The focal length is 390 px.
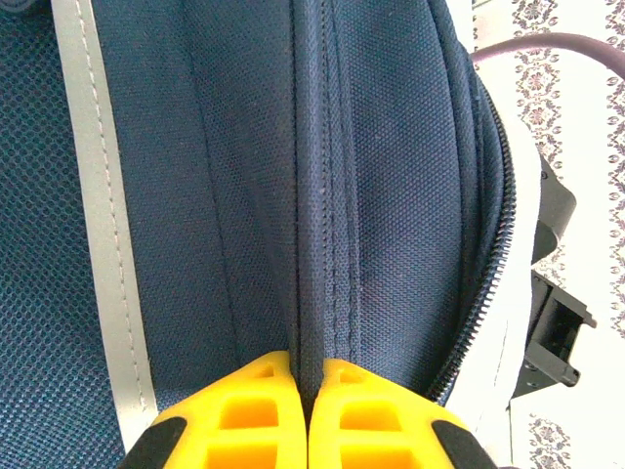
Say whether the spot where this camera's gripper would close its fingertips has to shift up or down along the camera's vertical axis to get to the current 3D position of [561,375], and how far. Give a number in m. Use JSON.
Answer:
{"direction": "down", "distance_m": 0.048}

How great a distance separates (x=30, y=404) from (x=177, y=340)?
1.90 inches

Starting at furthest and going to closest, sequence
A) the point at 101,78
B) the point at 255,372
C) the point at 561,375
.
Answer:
the point at 561,375
the point at 101,78
the point at 255,372

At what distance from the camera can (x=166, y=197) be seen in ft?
0.37

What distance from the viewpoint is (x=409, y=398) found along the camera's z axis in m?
0.07

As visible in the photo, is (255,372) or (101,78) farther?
(101,78)

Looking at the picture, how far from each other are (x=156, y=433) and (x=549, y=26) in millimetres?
826

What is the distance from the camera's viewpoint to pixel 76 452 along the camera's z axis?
4.65 inches

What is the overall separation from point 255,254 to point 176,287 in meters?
0.03

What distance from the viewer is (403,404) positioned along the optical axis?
0.226ft

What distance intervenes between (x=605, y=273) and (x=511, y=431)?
15.01 inches

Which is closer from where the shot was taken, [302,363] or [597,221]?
[302,363]

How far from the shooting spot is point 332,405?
0.07 meters

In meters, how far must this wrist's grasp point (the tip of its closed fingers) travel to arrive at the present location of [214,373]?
0.04

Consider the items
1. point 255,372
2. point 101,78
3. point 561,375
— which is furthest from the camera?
point 561,375

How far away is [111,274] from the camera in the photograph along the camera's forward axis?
0.365 feet

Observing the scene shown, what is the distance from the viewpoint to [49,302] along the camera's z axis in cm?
11.5

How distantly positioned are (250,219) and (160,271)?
3.1 centimetres

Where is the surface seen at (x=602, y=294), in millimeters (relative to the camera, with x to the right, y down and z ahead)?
(493, 94, 632)

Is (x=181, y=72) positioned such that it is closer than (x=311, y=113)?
No

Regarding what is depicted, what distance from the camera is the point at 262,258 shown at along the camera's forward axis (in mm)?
112

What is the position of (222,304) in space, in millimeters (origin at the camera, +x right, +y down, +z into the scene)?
(-25, 20, 116)

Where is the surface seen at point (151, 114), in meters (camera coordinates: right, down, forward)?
(-0.045, -0.036, 0.112)

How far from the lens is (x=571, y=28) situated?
62.1 centimetres

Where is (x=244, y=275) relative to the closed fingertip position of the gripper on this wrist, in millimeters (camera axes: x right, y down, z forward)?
(-19, -23, 20)

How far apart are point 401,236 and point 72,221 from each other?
9.8cm

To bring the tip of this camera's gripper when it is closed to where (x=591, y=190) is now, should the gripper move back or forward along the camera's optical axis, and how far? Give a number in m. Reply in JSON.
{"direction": "forward", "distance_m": 0.533}
